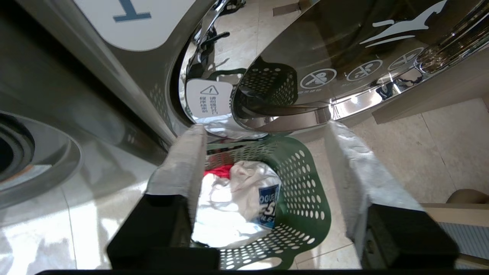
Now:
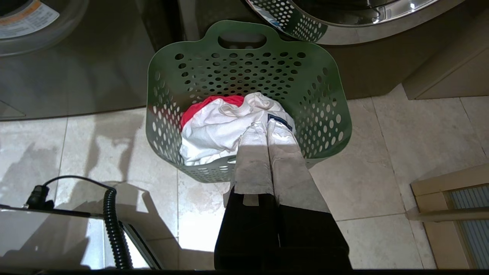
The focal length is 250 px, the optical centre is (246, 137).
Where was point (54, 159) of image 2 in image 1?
[67, 250]
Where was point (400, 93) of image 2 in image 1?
[370, 119]
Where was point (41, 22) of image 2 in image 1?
[35, 173]
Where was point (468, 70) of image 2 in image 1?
[424, 105]
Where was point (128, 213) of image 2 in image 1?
out of view
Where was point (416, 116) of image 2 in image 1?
[385, 139]
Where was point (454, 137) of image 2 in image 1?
[418, 153]
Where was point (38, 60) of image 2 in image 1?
[38, 196]
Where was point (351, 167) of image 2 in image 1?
[333, 200]
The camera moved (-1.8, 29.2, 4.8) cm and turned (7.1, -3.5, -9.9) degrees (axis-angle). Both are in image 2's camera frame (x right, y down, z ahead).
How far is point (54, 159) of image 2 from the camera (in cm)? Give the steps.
In image 1: (67, 250)
Lens distortion: small
With the camera's turn undone = (67, 250) rotated by (-7.1, 3.5, 9.9) degrees = (61, 251)
Parallax in y = 251 - 159 = 92 px
Pixels from centre = 251 - 137 = 114 px
Depth = (focal length * move down - pixels from centre * move ahead) / parallax = (250 * 29.2 - 114 * 4.8) / 92 = (7300 - 547.2) / 92 = 6752.8 / 92 = 73.4 cm
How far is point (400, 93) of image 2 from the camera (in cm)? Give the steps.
In image 1: (370, 119)
Lens distortion: small
With the camera's turn undone = (370, 119) rotated by (-7.1, 3.5, 9.9) degrees = (389, 174)
Parallax in y = 174 - 93 = 81 px
Pixels from centre = 174 - 137 = 37 px
Depth = (focal length * move down - pixels from centre * move ahead) / parallax = (250 * 29.2 - 37 * 4.8) / 81 = (7300 - 177.6) / 81 = 7122.4 / 81 = 87.9 cm
